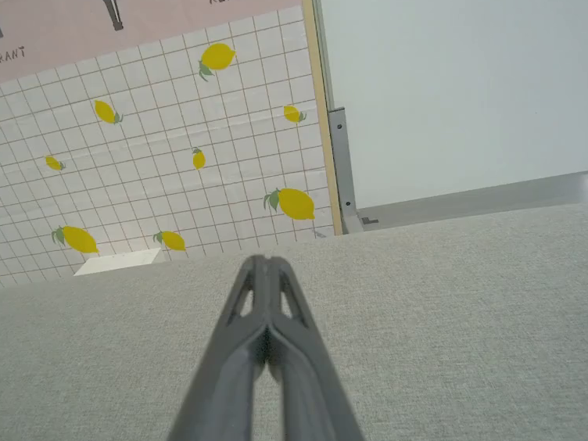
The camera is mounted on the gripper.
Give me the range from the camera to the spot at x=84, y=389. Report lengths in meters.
0.265 meters
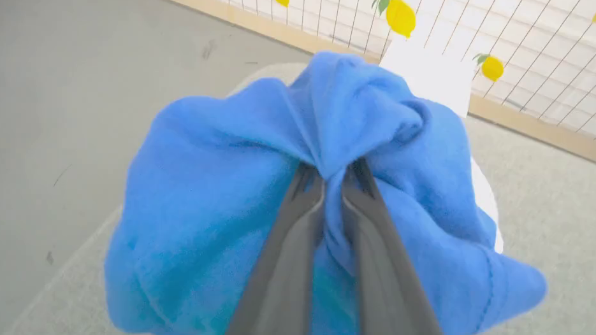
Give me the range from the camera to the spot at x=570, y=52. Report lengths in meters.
0.601 meters
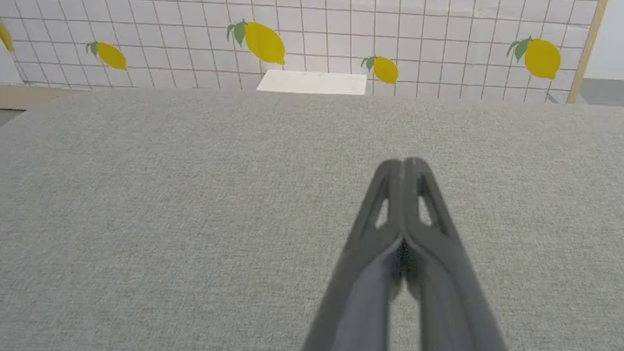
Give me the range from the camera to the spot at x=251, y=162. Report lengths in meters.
0.321 meters
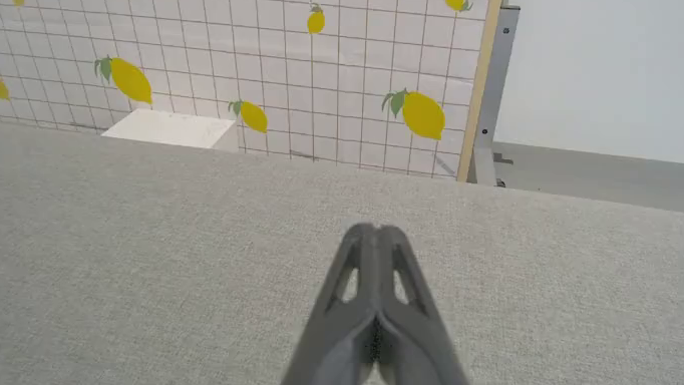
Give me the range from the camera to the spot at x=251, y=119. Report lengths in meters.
0.991 meters
